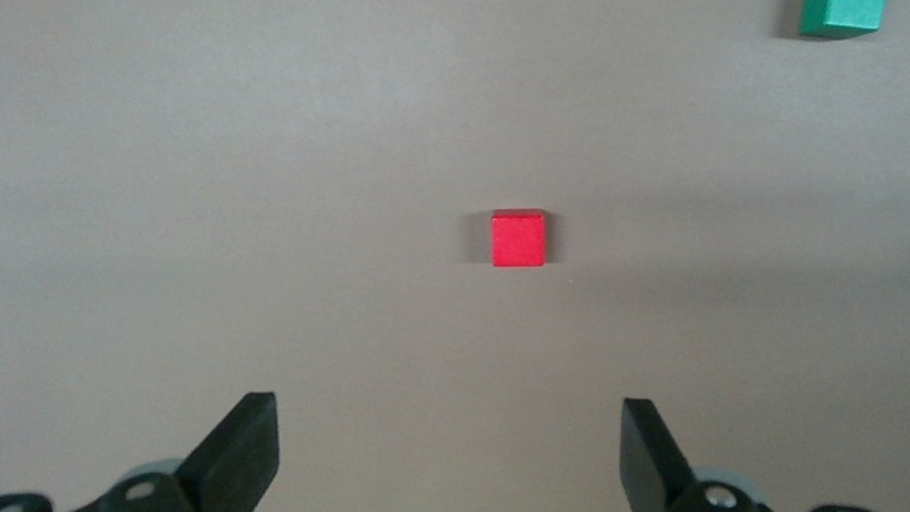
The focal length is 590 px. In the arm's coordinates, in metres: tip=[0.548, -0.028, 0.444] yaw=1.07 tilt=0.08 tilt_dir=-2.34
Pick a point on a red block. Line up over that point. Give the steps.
Red block: at (517, 228)
Spot straight below the gripper: (507, 248)
Gap right in the image ≈ 0.010 m
Gap up in the image ≈ 0.021 m
Image right, in the arm's axes = (cos(yaw), sin(yaw)) = (cos(1.07), sin(1.07)) = (0.480, 0.877)
Image up, in the arm's axes = (-sin(yaw), cos(yaw)) = (-0.877, 0.480)
Move = gap right × image right + gap up × image up = 0.010 × (0.480, 0.877) + 0.021 × (-0.877, 0.480) = (-0.014, 0.019) m
New position = tip + move = (0.548, -0.028) + (-0.014, 0.019) = (0.534, -0.009) m
Distance to move = √((-0.014)² + 0.019²) = 0.024 m
Lined up to begin with (within 0.02 m)? 0.024 ≥ 0.02, so no
